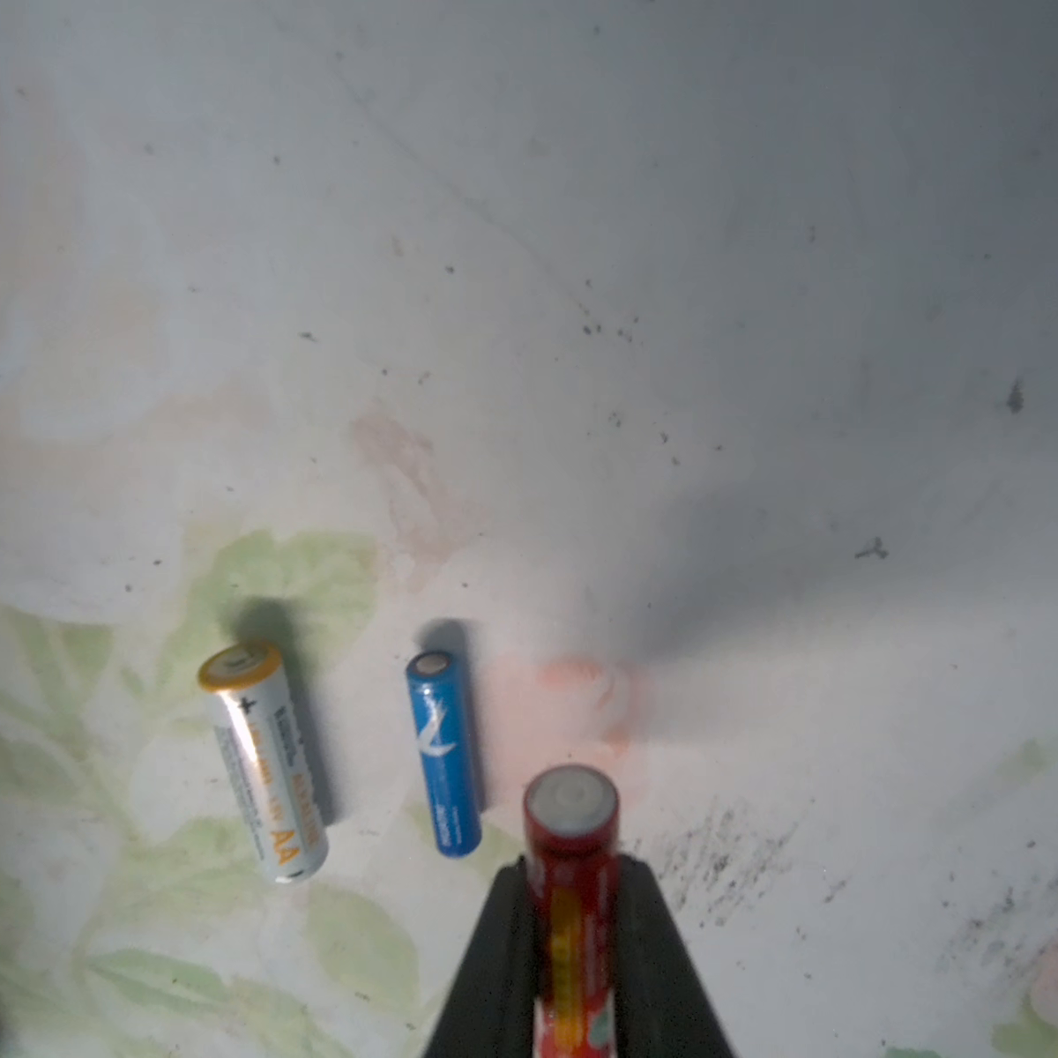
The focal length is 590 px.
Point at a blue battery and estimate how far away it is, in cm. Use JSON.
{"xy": [436, 674], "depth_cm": 11.2}
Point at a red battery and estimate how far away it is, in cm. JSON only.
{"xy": [571, 806], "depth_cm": 8.3}
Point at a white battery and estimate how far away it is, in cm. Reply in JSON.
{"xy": [260, 740], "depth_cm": 11.2}
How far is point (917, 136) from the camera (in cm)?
8.7
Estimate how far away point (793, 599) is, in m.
0.115
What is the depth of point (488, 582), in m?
0.114
